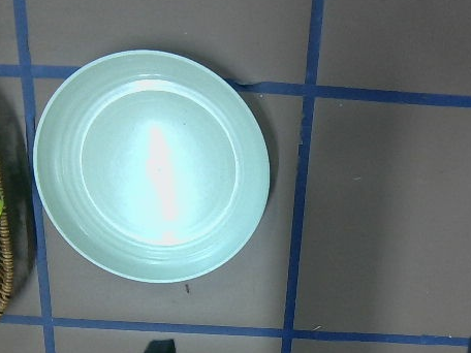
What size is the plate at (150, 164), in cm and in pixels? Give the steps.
Actual span ≈ 19.4 cm
Opposite edges: (43, 112), (258, 219)
Span in pixels = √((258 − 43)² + (219 − 112)²) = 240 px
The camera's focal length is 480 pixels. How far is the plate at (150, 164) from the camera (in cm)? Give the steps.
Depth = focal length × actual span ÷ span in pixels = 480 × 19.4 ÷ 240 = 38.8 cm
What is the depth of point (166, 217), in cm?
43.7
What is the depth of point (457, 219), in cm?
45.4
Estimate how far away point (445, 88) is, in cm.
41.5
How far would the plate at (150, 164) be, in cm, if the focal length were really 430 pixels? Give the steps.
Depth = focal length × actual span ÷ span in pixels = 430 × 19.4 ÷ 240 = 34.8 cm
